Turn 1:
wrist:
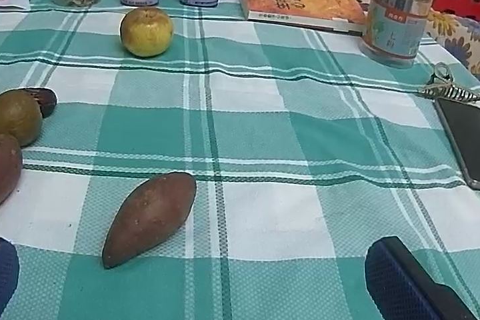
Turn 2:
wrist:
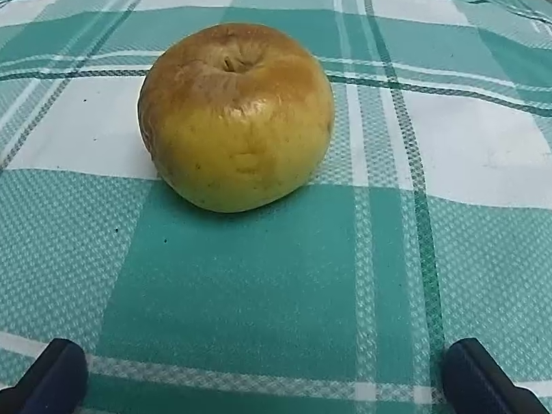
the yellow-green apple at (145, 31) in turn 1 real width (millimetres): 62
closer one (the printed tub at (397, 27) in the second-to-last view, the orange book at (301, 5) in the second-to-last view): printed tub
